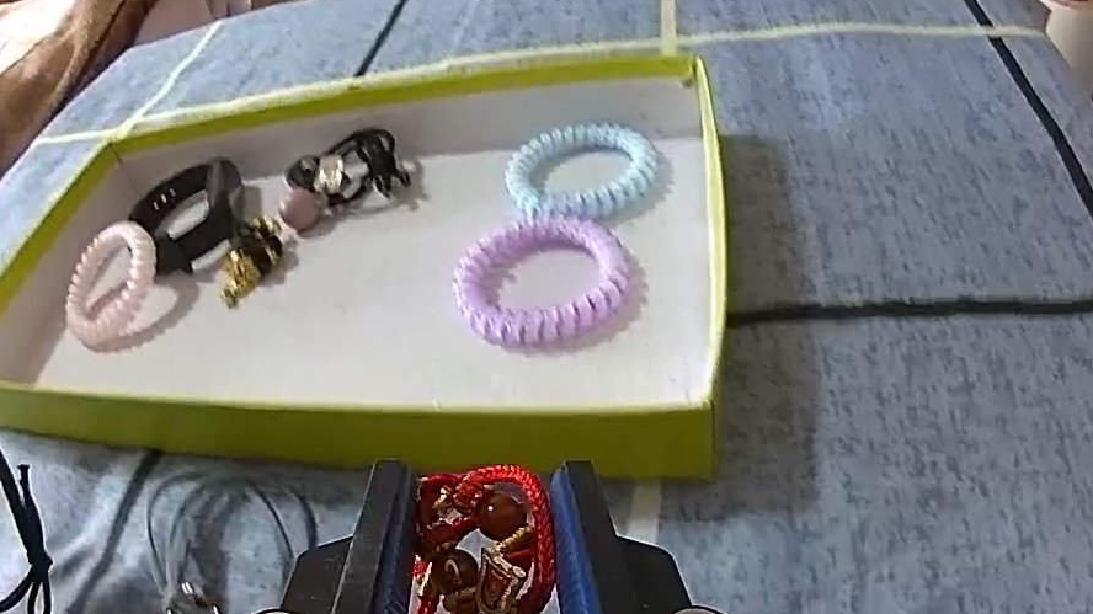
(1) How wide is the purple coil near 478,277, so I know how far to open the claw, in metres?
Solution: I'd estimate 0.05 metres.
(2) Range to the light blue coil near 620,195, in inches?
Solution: Close to 10 inches.
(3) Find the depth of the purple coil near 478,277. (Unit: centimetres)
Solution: The depth is 24 centimetres.
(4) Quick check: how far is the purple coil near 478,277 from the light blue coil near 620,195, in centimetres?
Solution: ~6 centimetres
